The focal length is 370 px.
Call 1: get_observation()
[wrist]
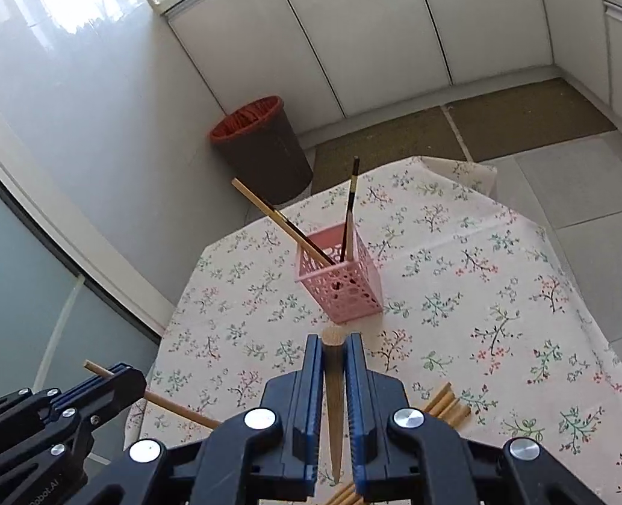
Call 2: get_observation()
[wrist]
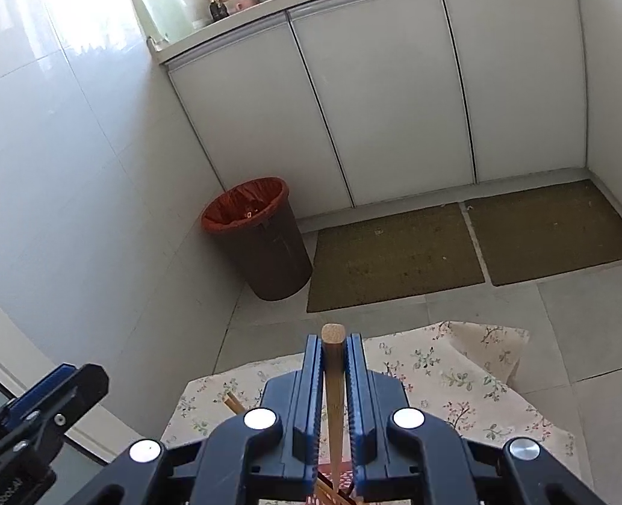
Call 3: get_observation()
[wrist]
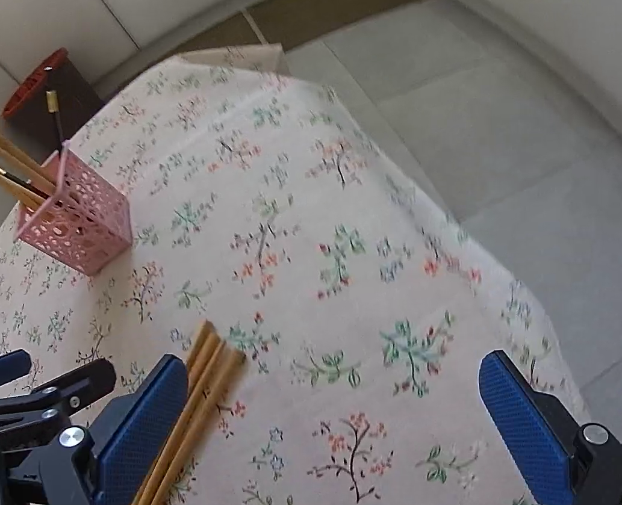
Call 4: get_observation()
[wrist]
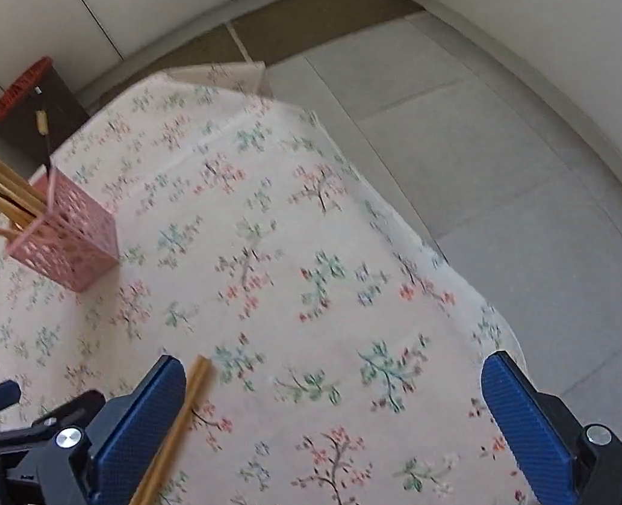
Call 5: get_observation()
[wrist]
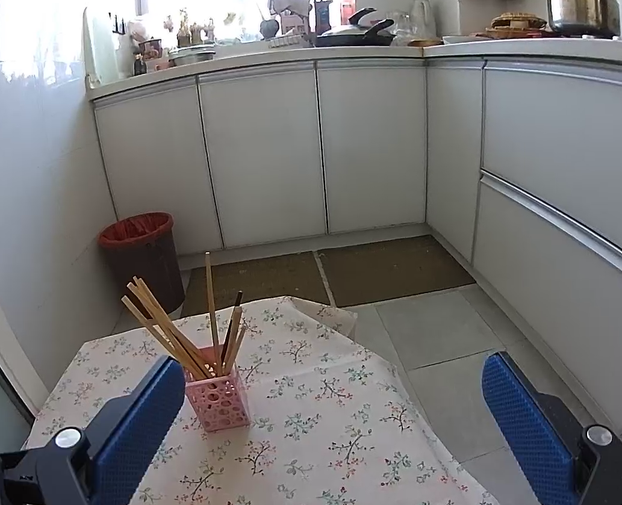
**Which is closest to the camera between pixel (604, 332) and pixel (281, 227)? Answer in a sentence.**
Of pixel (604, 332) and pixel (281, 227), the shallower in depth is pixel (604, 332).

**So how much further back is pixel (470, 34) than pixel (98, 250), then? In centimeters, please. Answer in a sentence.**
The additional distance from the camera to pixel (470, 34), beyond pixel (98, 250), is 21.7 centimeters.

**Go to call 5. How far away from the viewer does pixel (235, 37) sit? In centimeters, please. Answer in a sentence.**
The z-distance from the camera to pixel (235, 37) is 158.4 centimeters.

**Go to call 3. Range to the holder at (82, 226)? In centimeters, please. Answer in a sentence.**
Relative to the camera, the holder at (82, 226) sits at a depth of 28.8 centimeters.

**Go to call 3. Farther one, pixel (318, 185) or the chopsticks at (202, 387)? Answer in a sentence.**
Seen from the camera, of pixel (318, 185) and the chopsticks at (202, 387) the further one is pixel (318, 185).

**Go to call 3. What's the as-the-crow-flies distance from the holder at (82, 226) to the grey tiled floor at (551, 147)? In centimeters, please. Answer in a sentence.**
The actual distance between the holder at (82, 226) and the grey tiled floor at (551, 147) is close to 66.5 centimeters.

